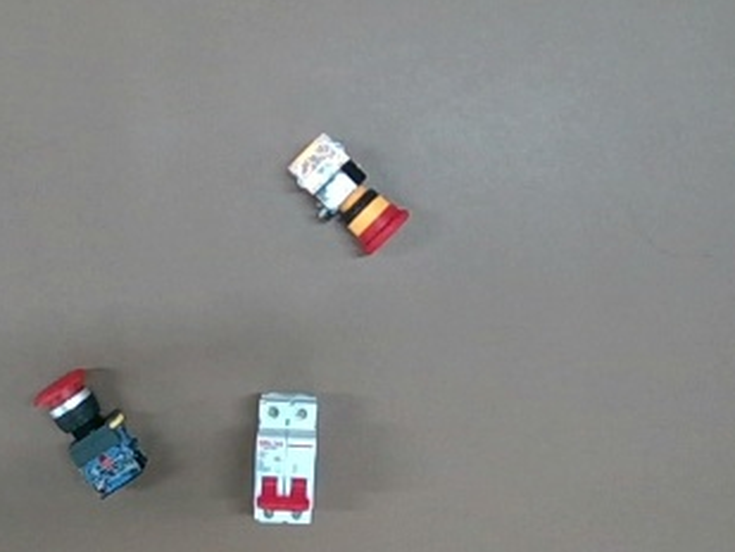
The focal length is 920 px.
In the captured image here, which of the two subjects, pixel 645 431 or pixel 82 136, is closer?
pixel 82 136

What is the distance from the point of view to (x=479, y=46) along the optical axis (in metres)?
0.60

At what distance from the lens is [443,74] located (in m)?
0.60

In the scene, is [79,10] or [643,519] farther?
[643,519]

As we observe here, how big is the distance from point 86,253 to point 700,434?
425mm

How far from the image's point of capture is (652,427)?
0.62m

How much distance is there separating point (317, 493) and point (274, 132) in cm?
24.0

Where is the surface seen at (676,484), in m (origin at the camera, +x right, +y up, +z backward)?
(0.208, -0.141, -0.629)

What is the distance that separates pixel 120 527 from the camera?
60.4cm

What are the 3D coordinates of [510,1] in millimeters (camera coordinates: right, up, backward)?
(91, 177, -599)

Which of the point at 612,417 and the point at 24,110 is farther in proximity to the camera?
the point at 612,417

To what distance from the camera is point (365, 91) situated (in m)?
0.60

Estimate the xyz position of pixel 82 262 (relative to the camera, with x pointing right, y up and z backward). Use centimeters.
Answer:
(-18.6, 0.9, -59.0)

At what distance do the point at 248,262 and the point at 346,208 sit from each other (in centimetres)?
7.6

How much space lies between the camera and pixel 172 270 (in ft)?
1.95

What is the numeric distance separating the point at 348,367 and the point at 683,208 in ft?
0.80

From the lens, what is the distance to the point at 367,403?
0.61 metres

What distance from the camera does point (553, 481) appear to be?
623mm

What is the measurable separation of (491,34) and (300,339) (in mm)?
232

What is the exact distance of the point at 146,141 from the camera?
0.59m

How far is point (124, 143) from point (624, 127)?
0.32 m
